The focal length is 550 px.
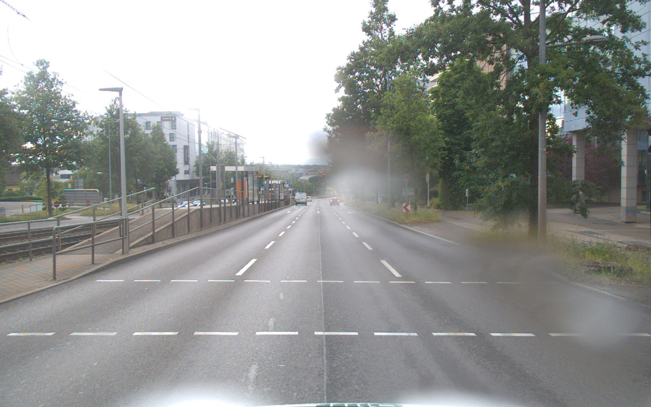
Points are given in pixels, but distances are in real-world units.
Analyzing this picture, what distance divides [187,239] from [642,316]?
1508cm

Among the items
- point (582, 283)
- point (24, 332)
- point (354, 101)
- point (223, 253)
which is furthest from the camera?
point (354, 101)

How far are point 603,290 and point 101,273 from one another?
9.76 m

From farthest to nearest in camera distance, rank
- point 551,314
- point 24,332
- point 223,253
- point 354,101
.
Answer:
point 354,101 > point 223,253 > point 551,314 > point 24,332

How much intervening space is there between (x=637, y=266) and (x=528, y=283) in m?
2.85

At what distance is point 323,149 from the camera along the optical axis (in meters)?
79.1

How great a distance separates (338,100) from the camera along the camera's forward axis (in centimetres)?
4886

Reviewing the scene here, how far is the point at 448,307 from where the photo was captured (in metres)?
8.07

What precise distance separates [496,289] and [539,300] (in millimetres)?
1201

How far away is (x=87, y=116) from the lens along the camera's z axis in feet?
174

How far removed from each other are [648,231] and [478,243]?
17.3m

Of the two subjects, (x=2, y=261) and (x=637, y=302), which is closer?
(x=637, y=302)

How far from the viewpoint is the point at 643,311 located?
7.89 m

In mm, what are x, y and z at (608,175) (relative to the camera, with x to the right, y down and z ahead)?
(26989, -2254, 53246)

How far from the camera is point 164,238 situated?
18.5m

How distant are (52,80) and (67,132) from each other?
5.60 metres

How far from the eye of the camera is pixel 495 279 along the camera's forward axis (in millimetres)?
10823

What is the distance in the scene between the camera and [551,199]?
15785 mm

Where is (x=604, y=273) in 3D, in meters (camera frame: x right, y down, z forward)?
(5.50, 1.40, 11.01)

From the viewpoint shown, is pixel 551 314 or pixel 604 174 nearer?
pixel 551 314

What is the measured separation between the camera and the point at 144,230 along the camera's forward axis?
59.4ft

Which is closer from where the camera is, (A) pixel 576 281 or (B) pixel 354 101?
(A) pixel 576 281

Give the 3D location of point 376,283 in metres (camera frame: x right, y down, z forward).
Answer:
(0.87, 1.50, 10.38)
